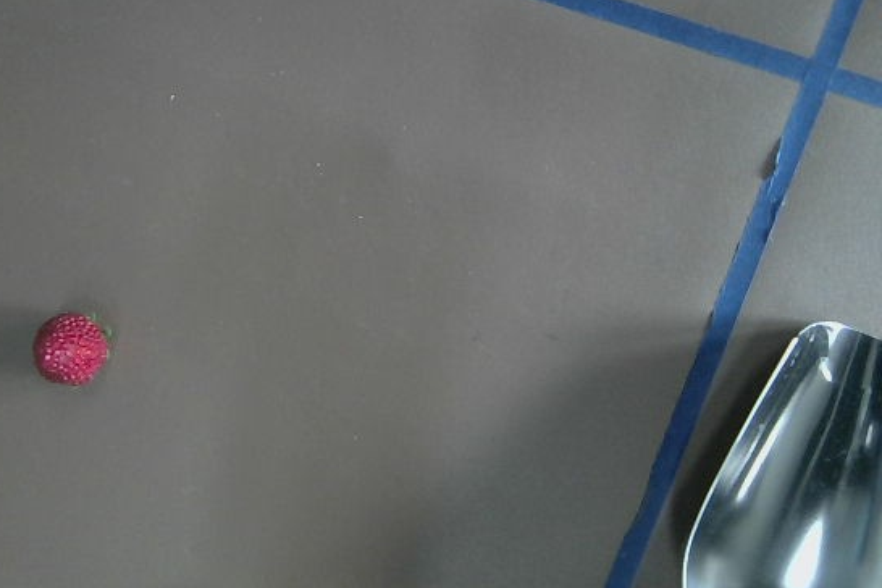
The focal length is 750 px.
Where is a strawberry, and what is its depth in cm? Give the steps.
Location: (71, 349)
Opposite edges: (71, 314), (71, 385)
Size in the image = 385 − 314 = 71 px
Actual size ≈ 3.1 cm
Distance from the camera = focal length × actual size / size in the image = 750 × 3.1 / 71 = 32.7 cm
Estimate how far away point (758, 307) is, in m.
0.307
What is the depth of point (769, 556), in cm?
29.1
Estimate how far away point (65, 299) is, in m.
0.346
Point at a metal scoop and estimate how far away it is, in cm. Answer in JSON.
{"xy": [782, 554], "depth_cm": 29.1}
